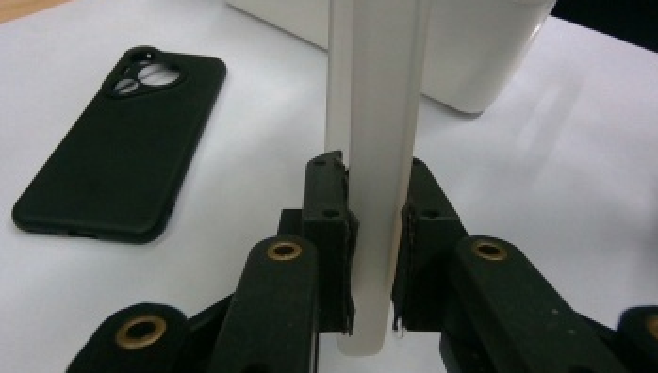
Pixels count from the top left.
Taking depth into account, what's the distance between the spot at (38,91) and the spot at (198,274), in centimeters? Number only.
19.3
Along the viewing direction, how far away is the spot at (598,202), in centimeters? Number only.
25.8
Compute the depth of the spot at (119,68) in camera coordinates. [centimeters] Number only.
28.4
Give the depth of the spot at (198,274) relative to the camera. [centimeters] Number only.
20.2
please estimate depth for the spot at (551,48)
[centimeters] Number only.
38.2
